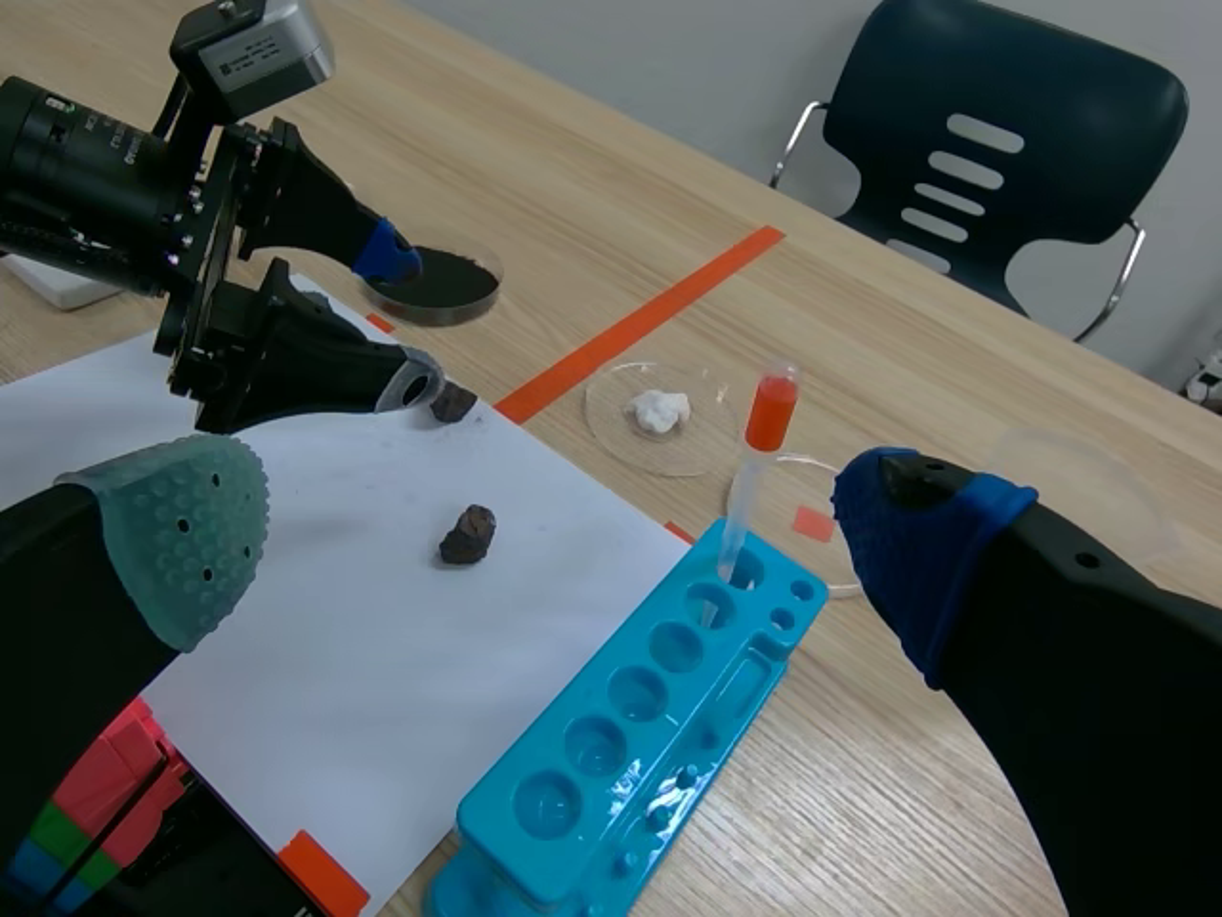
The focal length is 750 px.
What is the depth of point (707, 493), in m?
0.395
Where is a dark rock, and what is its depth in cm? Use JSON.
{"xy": [468, 539], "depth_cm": 32.7}
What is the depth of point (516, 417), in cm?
40.6
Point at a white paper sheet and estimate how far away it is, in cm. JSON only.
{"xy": [371, 677], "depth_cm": 29.3}
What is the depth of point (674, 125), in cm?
139.6
